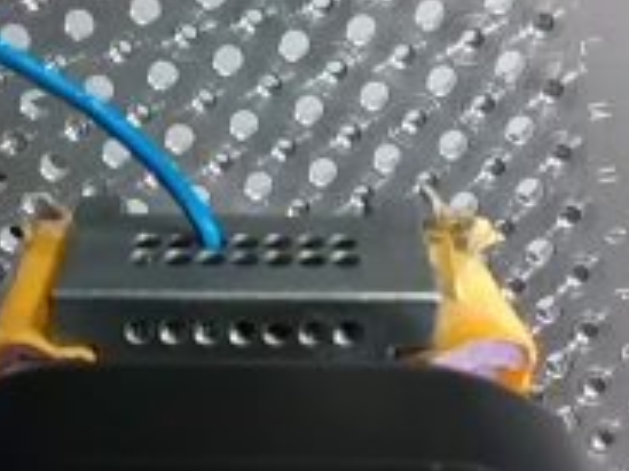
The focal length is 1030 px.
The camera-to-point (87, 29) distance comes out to 299 mm.
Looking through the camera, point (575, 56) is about 316 mm away.
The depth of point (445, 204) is 327 mm.
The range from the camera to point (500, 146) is 323 mm.
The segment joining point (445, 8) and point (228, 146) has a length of 76 mm.
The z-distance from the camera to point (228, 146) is 315 mm.
